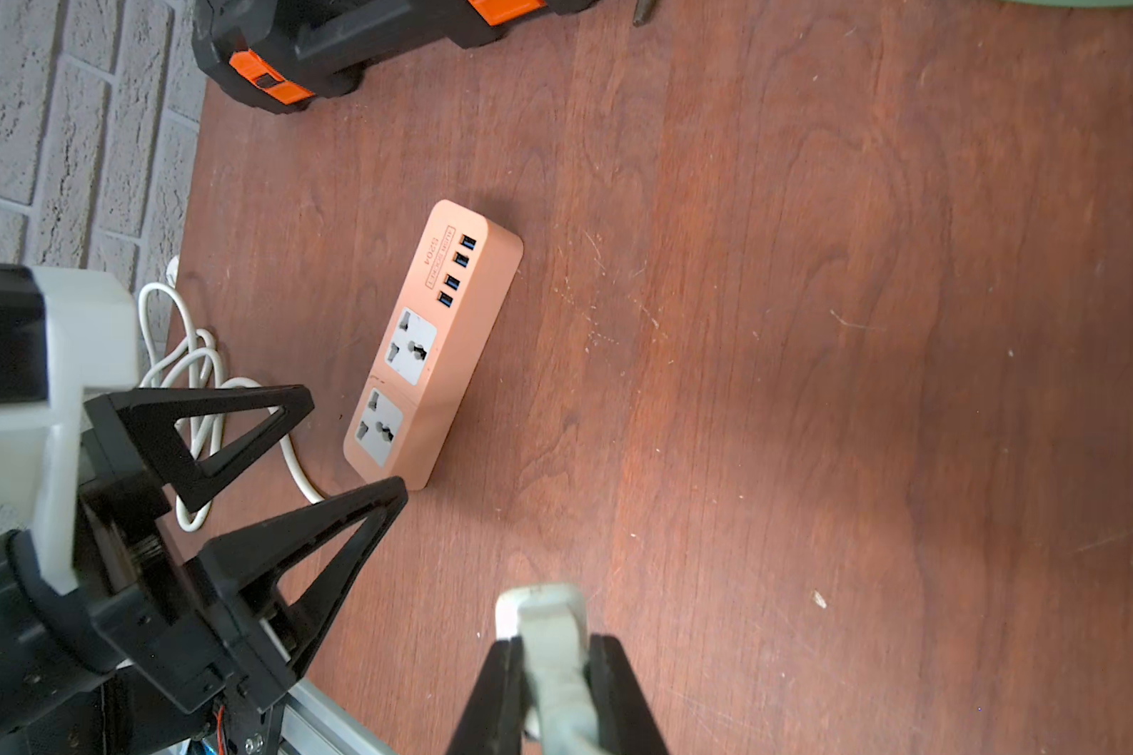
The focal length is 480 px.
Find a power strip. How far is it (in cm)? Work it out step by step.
Location: (465, 265)
Edges: (386, 331), (474, 368)
Apparent size = sqrt((474 - 386)^2 + (368 - 331)^2) = 95 px
Real size: about 5.6 cm
Depth = focal length * real size / apparent size = 480 * 5.6 / 95 = 28.3 cm
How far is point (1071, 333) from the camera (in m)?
0.152
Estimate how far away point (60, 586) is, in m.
0.160
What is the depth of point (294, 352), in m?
0.399
